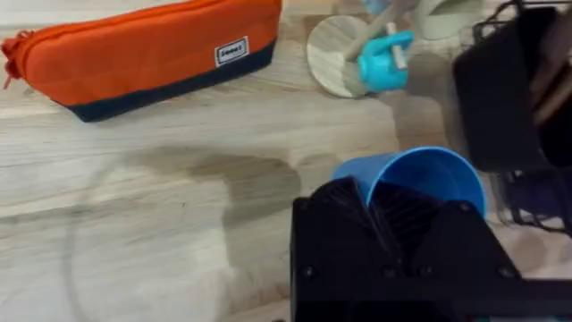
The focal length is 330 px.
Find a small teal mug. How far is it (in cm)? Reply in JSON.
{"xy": [382, 76], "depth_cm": 32.0}
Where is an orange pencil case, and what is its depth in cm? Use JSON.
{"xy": [112, 63], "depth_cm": 26.6}
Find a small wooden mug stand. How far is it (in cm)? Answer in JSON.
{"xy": [340, 35], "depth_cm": 39.2}
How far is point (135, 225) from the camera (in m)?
0.324
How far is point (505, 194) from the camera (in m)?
0.434
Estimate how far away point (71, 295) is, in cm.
30.5
